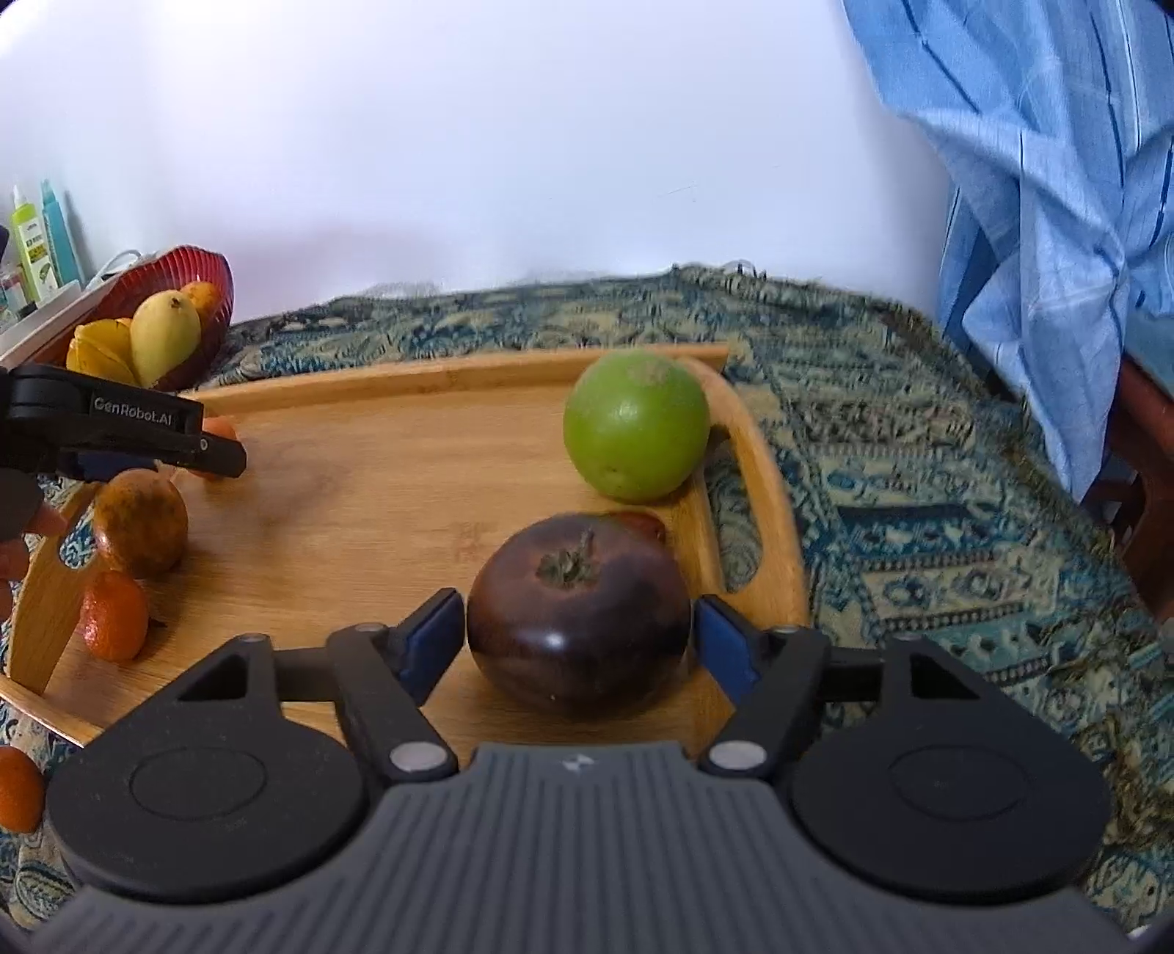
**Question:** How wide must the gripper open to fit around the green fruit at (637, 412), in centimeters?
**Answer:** about 5.6 centimeters

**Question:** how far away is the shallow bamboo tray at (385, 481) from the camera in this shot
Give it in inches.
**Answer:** about 9.8 inches

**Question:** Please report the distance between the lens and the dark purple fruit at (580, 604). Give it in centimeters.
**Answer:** about 12.6 centimeters

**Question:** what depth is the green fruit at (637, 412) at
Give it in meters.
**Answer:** about 0.197 meters

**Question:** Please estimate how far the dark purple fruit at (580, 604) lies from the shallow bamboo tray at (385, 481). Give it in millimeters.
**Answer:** about 156 millimeters

